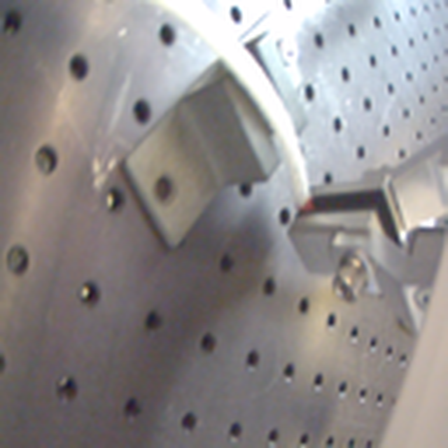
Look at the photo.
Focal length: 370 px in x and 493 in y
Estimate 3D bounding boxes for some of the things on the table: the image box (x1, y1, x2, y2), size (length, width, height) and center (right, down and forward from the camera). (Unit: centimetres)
metal angle bracket: [126, 66, 276, 248], [4.5, 2.9, 2.8], [-0.5, -1.8, 12.1] cm

